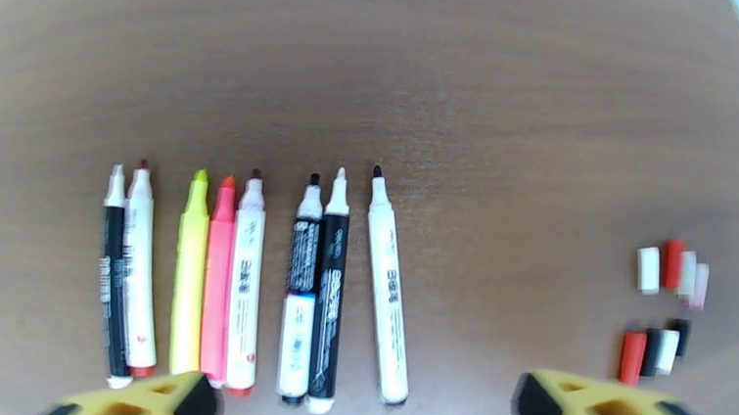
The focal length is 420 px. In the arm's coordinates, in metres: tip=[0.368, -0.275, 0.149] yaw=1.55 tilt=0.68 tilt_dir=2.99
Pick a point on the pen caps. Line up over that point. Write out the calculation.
Pen caps: pixel (669, 350)
Going straight down, the gripper lands at: (348, 321)
Gap right in the picture ≈ 0.247 m
Gap up in the picture ≈ -0.047 m
Picture right, in the arm's axes = (cos(yaw), sin(yaw)) = (cos(1.55), sin(1.55)) = (0.021, 1.000)
Picture up, in the arm's axes = (-sin(yaw), cos(yaw)) = (-1.000, 0.021)
Move = gap right × picture right + gap up × picture up = 0.247 × (0.021, 1.000) + (-0.047) × (-1.000, 0.021) = (0.052, 0.246) m
Target = tip + move = (0.368, -0.275) + (0.052, 0.246) = (0.420, -0.029) m
Length of the move = √(0.052² + 0.246²) = 0.251 m
Lined up already (within 0.02 m)? 0.251 ≥ 0.02, so no
